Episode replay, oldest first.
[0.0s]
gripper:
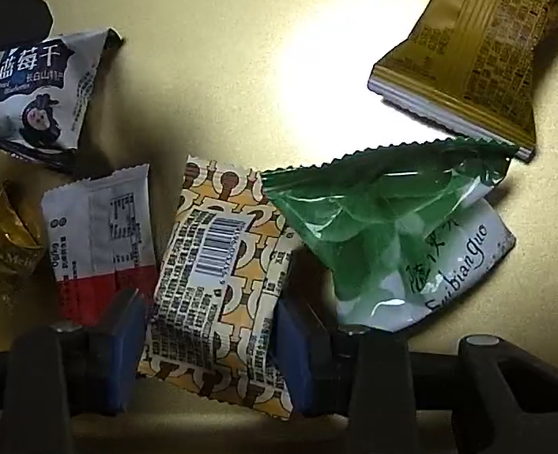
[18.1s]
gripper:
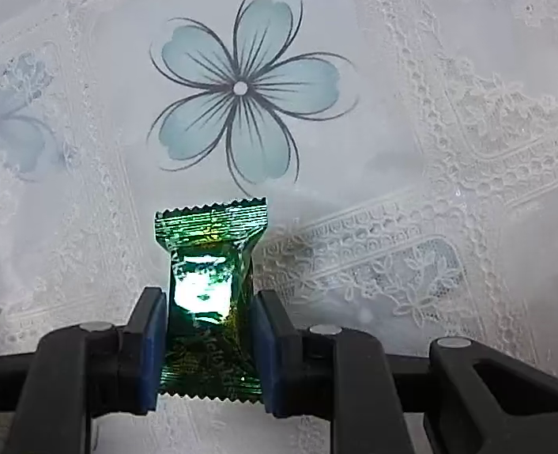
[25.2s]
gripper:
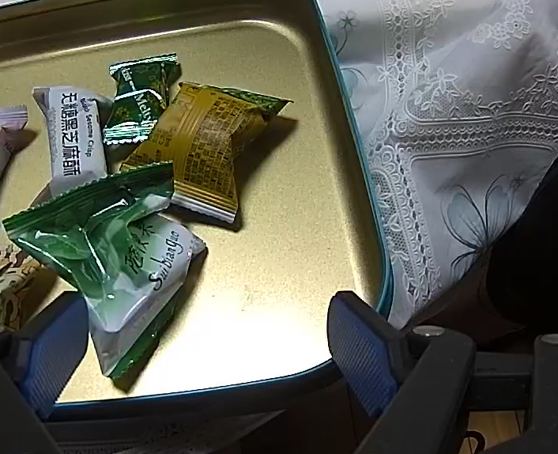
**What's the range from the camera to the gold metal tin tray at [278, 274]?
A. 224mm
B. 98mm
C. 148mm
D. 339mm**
A. 224mm

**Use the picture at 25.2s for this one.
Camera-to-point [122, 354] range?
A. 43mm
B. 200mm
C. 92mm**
B. 200mm

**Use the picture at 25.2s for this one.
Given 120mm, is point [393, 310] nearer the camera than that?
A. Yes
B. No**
B. No

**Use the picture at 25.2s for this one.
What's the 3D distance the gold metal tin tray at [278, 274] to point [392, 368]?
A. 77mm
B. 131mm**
B. 131mm

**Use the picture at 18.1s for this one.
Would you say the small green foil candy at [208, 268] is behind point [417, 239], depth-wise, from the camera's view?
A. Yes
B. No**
B. No

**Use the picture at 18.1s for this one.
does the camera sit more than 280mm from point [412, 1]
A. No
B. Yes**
A. No

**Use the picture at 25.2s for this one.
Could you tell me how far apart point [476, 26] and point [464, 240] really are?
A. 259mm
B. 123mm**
B. 123mm

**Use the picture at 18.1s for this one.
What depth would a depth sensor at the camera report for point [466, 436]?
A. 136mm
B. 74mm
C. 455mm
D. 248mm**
B. 74mm

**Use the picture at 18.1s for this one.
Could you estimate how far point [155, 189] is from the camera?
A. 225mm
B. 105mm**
A. 225mm

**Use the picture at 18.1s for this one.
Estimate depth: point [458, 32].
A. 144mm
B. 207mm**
B. 207mm

